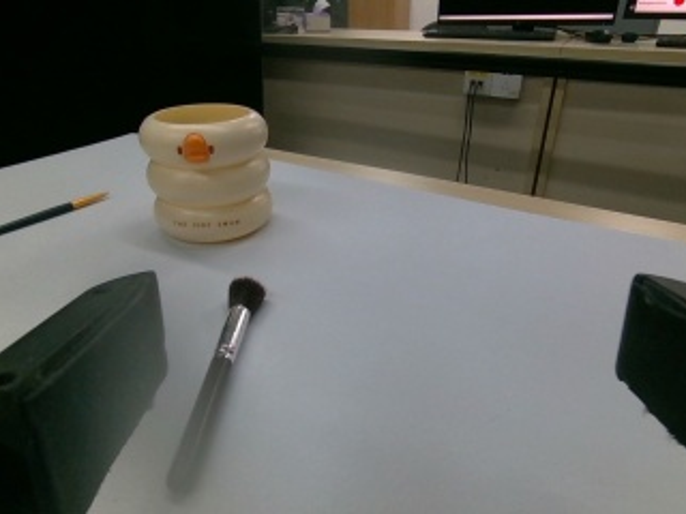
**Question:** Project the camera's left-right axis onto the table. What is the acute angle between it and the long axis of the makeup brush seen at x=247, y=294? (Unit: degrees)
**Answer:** about 90°

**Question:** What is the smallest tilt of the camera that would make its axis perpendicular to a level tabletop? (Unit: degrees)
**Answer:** about 62°

